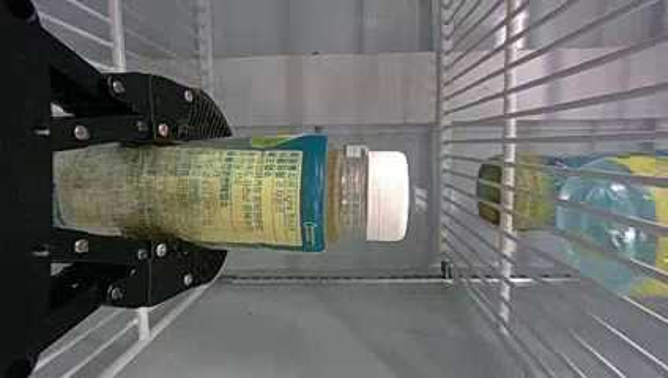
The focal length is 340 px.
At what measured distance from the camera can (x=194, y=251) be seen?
6.04 inches

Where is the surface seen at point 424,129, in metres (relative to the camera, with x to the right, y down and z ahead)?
(0.106, -0.072, 0.425)

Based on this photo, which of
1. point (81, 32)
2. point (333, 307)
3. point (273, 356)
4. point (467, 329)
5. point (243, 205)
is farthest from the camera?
point (333, 307)

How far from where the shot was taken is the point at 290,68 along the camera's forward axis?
0.412 m

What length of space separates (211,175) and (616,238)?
181 millimetres

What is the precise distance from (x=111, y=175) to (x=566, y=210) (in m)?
0.226

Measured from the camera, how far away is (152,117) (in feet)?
0.432

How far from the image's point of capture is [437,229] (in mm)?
427

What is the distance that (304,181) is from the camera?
0.138 meters

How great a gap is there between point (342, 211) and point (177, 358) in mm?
214

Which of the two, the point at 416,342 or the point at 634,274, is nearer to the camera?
the point at 634,274

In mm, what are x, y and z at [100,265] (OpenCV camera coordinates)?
(-84, 27, 119)

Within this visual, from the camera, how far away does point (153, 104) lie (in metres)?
0.132

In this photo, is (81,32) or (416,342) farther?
(416,342)

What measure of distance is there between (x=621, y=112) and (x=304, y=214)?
45.0 cm

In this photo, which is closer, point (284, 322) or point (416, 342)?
point (416, 342)

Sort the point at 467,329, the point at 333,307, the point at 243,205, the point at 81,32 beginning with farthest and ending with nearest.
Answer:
the point at 333,307 → the point at 467,329 → the point at 81,32 → the point at 243,205

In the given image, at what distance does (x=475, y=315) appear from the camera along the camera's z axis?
325 millimetres

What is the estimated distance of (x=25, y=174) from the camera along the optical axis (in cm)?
7.7

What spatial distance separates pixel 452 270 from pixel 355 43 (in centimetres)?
29.5

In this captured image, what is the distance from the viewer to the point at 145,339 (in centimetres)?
26.3

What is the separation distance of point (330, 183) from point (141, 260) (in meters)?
0.076

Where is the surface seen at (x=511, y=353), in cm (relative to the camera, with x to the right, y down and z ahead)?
(12.7, 12.3, 25.1)
